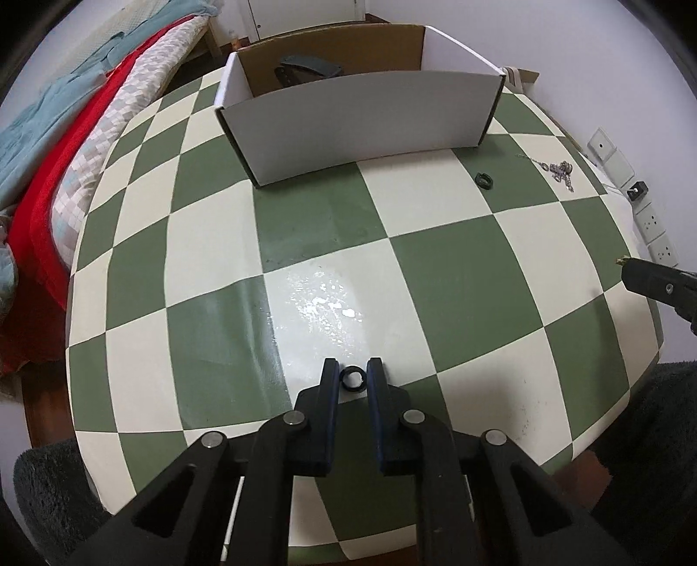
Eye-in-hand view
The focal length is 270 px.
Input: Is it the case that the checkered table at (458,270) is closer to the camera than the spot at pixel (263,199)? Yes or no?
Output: Yes
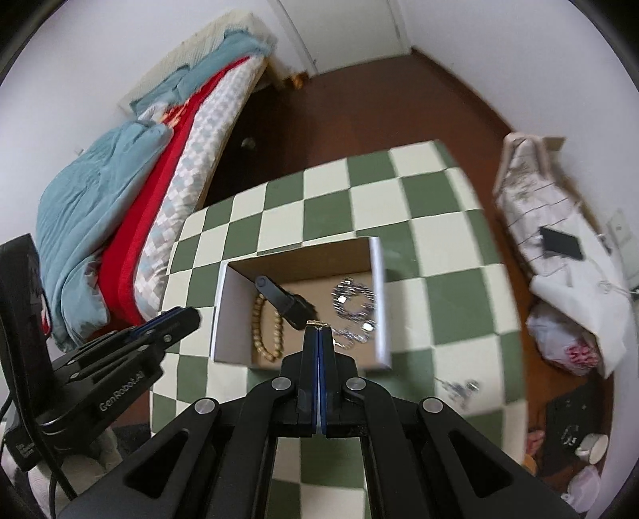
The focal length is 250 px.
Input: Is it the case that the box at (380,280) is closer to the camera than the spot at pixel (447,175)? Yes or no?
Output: Yes
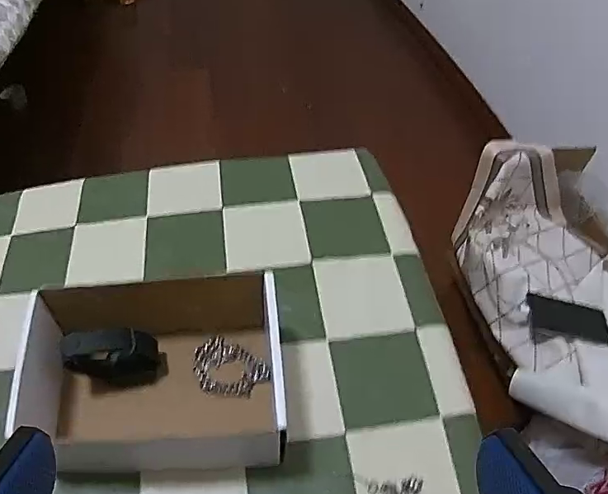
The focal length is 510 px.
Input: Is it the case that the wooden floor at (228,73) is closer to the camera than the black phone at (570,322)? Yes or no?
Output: No
